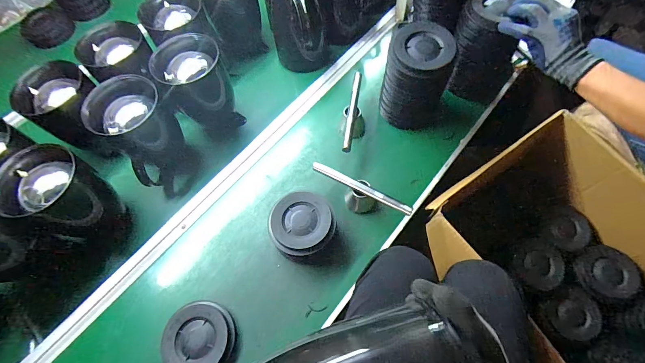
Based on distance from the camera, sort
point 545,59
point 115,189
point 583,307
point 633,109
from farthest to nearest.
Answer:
point 583,307, point 115,189, point 545,59, point 633,109

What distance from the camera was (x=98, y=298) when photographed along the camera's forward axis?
606 millimetres

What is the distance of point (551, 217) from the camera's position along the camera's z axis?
2.618ft

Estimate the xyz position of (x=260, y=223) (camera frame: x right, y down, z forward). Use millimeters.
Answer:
(-124, 84, 652)

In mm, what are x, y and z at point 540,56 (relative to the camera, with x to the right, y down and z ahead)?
(389, -223, 578)

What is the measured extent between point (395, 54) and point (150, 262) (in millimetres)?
601

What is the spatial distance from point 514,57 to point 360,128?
1.436 feet

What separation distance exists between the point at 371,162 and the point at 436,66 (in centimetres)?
22.9

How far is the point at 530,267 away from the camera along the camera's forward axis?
77.0 centimetres

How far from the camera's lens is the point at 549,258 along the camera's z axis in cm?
76.9

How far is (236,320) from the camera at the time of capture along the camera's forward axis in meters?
0.573

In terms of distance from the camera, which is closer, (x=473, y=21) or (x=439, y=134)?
(x=473, y=21)

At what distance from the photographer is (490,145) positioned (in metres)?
0.800

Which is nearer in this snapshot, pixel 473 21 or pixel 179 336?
pixel 179 336

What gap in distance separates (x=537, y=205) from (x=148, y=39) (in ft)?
3.188

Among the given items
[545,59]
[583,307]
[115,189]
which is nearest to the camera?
[545,59]

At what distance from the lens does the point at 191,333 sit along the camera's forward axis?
54.8 cm

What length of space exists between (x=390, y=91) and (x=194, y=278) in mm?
532

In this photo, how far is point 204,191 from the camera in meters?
0.680

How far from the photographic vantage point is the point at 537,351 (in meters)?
0.521

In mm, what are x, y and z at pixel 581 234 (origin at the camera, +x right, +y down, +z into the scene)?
(625, 127, 784)

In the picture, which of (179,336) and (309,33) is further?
(309,33)

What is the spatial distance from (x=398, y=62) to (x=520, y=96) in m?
0.413
